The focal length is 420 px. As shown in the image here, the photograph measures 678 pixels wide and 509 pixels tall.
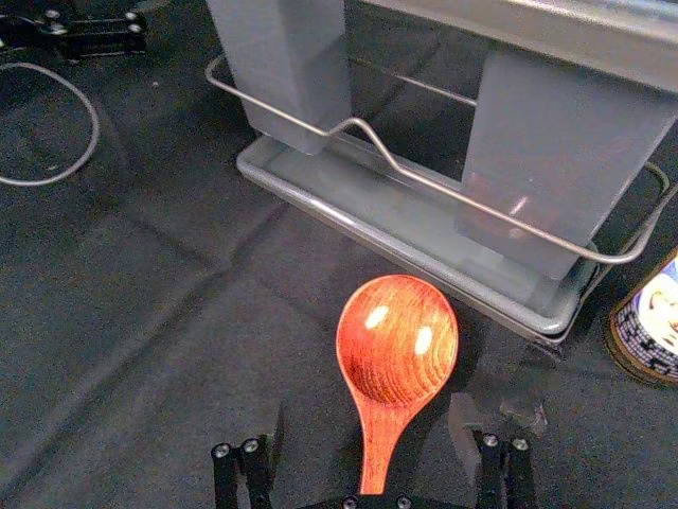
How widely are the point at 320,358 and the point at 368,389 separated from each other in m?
0.037

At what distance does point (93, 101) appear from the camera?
0.378 metres

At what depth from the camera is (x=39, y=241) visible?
0.972 feet

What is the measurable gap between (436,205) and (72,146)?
11.98 inches

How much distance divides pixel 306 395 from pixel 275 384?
0.018 meters

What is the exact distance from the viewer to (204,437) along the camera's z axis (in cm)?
21.8

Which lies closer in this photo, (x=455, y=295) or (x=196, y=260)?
(x=455, y=295)

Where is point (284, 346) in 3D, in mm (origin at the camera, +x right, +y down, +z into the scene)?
(-31, 52, 239)

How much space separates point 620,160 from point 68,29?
300mm

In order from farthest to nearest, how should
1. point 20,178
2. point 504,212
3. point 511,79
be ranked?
point 20,178 > point 504,212 > point 511,79

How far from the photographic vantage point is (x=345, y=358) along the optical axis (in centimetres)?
21.2

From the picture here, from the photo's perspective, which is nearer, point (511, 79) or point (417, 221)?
point (511, 79)

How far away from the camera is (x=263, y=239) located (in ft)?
0.912

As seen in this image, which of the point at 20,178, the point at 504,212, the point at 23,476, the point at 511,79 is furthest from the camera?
the point at 20,178

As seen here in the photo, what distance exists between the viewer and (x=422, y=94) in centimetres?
34.3

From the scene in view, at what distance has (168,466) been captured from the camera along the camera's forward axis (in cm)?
21.3

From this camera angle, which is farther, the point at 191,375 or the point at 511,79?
the point at 191,375

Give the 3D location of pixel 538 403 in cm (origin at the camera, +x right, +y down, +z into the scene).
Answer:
(10.0, 7.4, 20.7)

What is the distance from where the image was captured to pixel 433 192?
0.894 feet

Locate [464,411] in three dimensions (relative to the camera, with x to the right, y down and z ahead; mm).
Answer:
(45, 56, 148)

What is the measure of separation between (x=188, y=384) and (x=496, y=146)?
7.84 inches

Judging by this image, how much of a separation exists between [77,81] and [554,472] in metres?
0.488

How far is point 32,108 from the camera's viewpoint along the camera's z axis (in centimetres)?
38.0
